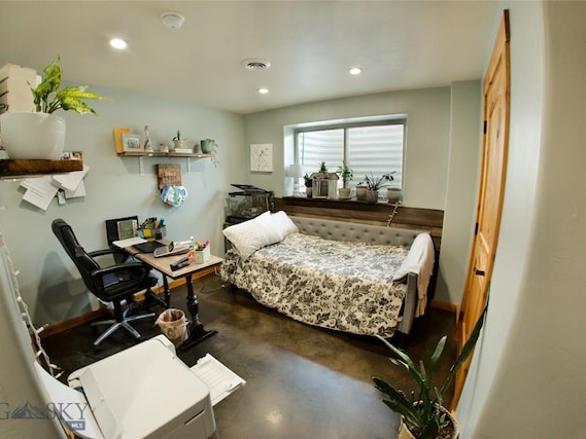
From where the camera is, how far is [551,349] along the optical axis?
0.75m

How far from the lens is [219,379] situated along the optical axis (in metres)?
2.03

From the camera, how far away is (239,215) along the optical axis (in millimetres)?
4193

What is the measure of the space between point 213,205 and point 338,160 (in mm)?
1977

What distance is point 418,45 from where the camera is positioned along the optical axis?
189 cm

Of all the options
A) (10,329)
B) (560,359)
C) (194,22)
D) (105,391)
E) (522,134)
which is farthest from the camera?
(194,22)

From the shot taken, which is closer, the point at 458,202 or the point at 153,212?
the point at 458,202

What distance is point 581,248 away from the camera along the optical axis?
69 cm

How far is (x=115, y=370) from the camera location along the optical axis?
1308 mm

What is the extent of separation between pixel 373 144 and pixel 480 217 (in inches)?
71.9

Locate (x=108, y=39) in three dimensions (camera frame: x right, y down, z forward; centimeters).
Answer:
(-119, -117, 176)

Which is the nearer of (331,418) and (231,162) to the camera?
(331,418)

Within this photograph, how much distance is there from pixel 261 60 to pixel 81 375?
227 centimetres

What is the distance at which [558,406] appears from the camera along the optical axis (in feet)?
2.48

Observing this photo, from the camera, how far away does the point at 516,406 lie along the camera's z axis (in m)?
0.81

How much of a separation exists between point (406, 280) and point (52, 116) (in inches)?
93.3

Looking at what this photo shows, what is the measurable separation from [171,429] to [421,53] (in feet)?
8.98

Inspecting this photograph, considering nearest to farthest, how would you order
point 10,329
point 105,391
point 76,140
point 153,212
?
1. point 10,329
2. point 105,391
3. point 76,140
4. point 153,212

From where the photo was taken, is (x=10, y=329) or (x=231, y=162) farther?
(x=231, y=162)

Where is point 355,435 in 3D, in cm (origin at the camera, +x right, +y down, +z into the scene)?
(38, 129, 162)

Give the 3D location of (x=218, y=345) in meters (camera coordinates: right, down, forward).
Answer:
(-0.67, 1.14, 2.45)

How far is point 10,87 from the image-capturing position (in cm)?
83

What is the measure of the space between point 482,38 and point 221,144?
10.8 feet
